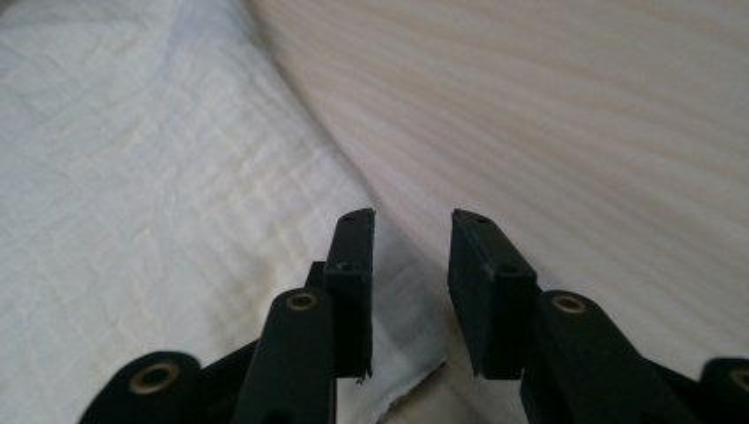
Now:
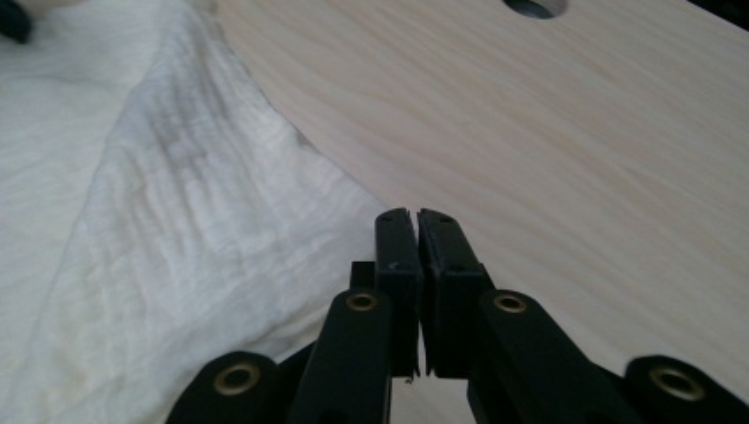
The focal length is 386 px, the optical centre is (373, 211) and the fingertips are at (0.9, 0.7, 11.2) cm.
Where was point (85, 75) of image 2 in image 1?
[114, 11]
